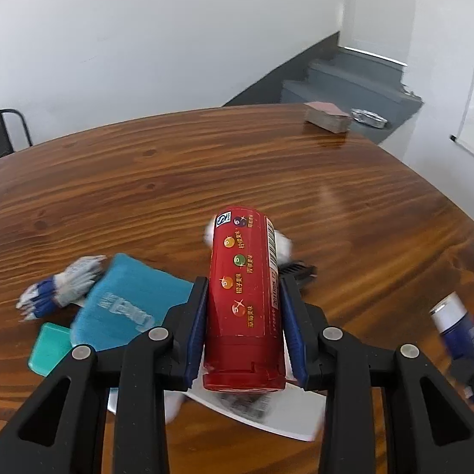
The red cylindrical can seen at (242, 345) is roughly 1.1 inches across.
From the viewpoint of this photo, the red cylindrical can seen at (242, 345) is 3.5 inches away.
